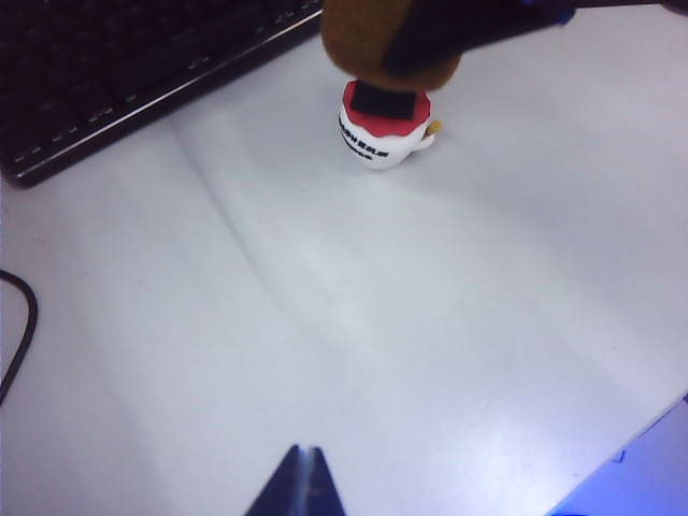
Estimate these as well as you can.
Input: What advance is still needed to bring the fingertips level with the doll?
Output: 21.4 cm
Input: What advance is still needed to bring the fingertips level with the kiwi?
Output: 17.7 cm
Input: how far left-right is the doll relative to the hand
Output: Right by 2.4 cm
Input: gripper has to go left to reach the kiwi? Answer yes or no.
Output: No
